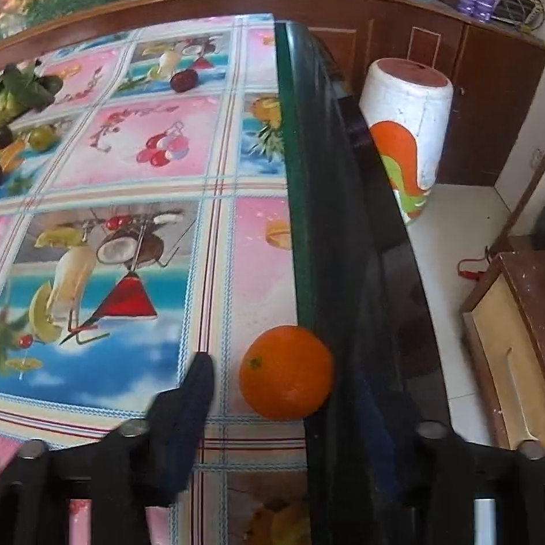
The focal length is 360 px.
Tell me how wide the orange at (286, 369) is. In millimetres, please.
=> 33 mm
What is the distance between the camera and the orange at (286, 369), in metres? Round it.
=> 0.11 m
